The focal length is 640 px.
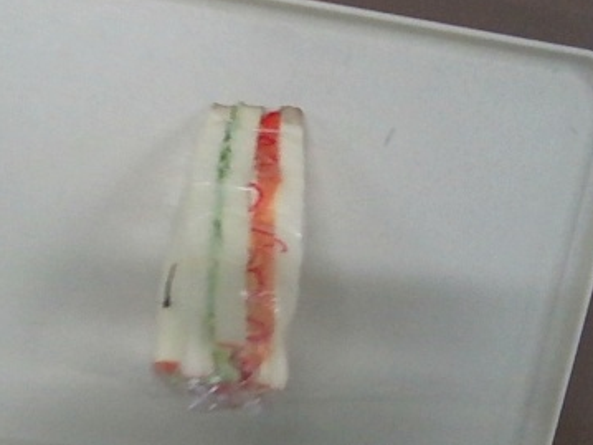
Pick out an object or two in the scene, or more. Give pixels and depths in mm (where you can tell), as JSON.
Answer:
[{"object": "cream tray", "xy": [10, 179], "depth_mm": 307}, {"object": "clear-wrapped sandwich", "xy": [232, 253]}]

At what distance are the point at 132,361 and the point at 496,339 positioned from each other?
0.195 metres

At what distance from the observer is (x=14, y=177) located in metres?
0.307

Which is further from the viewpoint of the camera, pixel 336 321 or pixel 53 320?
pixel 336 321

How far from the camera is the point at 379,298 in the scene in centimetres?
34.5

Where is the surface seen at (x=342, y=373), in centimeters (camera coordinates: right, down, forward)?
(2.4, 8.1, 34.7)

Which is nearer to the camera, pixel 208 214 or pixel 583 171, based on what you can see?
pixel 208 214

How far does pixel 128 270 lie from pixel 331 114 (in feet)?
0.426

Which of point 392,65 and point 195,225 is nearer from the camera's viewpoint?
point 195,225

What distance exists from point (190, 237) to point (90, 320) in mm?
73

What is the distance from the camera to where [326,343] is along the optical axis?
0.343 m

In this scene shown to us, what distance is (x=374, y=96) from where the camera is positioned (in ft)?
1.090

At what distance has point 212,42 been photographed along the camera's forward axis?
316 millimetres

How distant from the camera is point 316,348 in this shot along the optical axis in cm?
34.3

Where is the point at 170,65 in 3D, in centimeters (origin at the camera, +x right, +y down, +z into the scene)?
(-6.2, -7.7, 31.4)

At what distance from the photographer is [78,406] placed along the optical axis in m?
0.325

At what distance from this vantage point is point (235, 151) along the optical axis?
313 mm

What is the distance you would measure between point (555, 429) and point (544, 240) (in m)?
0.106
